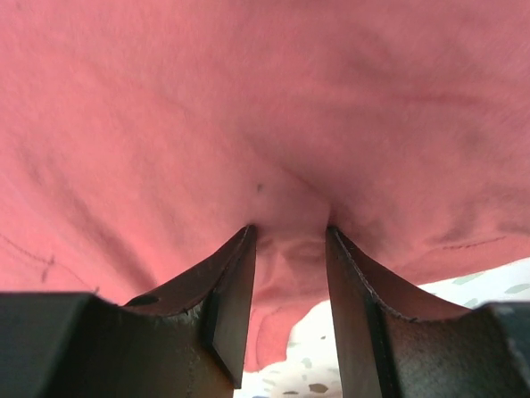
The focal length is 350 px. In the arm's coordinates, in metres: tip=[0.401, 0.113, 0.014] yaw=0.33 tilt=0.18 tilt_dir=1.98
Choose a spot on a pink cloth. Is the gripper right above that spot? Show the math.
Pink cloth: pixel (183, 107)
Spot straight below the gripper: (289, 231)
Error right in the picture ≈ -0.034 m
Error up in the picture ≈ 0.058 m
Picture right, in the arm's axes = (cos(yaw), sin(yaw)) = (cos(0.33), sin(0.33)) = (0.946, 0.324)
Picture up, in the arm's axes = (-sin(yaw), cos(yaw)) = (-0.324, 0.946)
Move = error right · picture right + error up · picture up = -0.034 · (0.946, 0.324) + 0.058 · (-0.324, 0.946) = (-0.051, 0.044) m
New position = tip + move = (0.401, 0.113) + (-0.051, 0.044) = (0.350, 0.157) m
Length of the move = √((-0.051)² + 0.044²) = 0.067 m
Lined up (within 0.02 m)? 0.067 ≥ 0.02, so no
